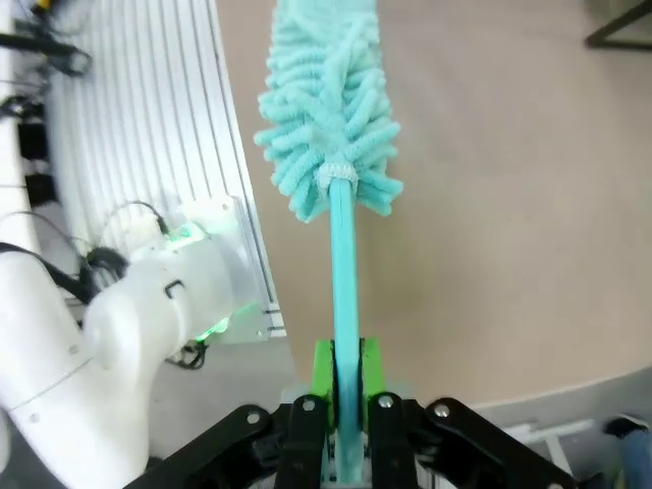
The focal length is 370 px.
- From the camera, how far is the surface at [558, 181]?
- 29.7 centimetres
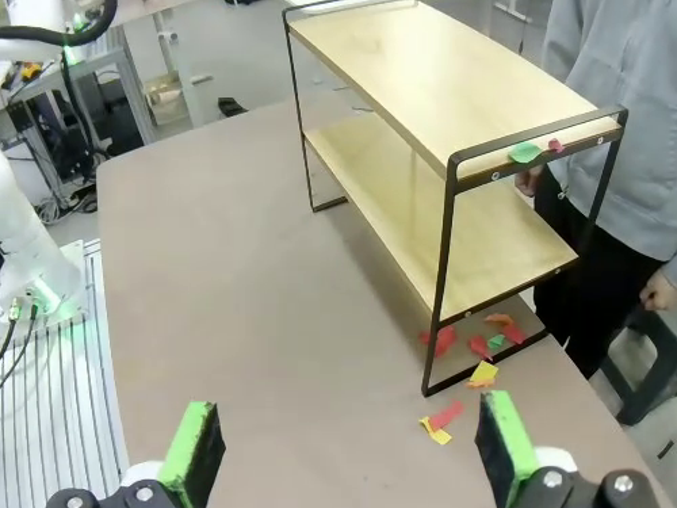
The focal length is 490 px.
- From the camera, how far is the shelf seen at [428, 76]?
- 46.4 centimetres
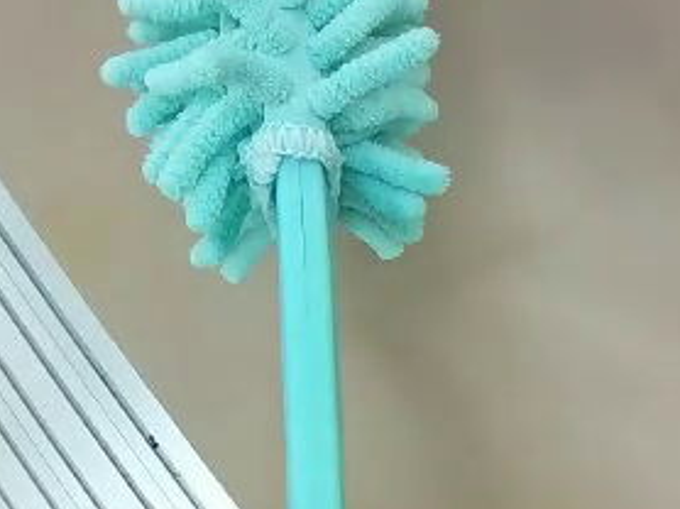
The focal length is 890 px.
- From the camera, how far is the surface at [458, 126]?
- 41.1 centimetres
